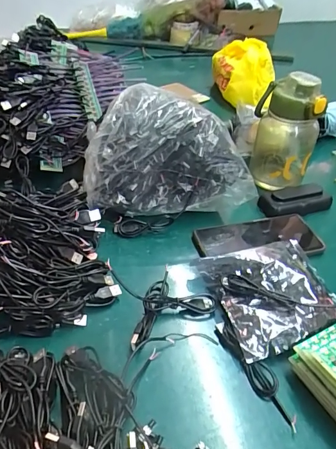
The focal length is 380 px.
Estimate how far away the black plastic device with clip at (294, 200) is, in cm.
57.0
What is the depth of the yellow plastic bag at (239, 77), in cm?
85.4
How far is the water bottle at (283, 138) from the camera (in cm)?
58.2
